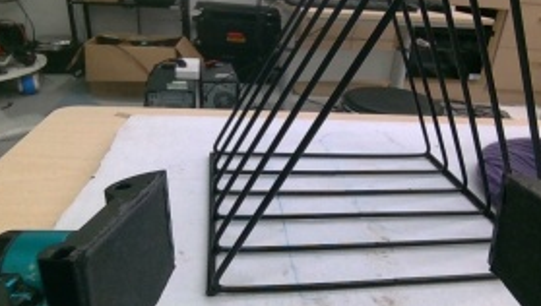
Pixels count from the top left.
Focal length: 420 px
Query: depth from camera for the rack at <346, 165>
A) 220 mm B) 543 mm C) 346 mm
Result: C) 346 mm
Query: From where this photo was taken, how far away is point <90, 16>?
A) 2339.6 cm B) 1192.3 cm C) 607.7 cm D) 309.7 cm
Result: D) 309.7 cm
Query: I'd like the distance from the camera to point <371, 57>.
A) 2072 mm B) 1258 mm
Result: A) 2072 mm
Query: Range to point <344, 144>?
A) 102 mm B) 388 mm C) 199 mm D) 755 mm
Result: B) 388 mm
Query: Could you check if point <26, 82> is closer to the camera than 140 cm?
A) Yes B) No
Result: B) No
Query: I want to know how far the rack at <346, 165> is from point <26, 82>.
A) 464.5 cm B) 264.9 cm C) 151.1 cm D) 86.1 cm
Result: B) 264.9 cm
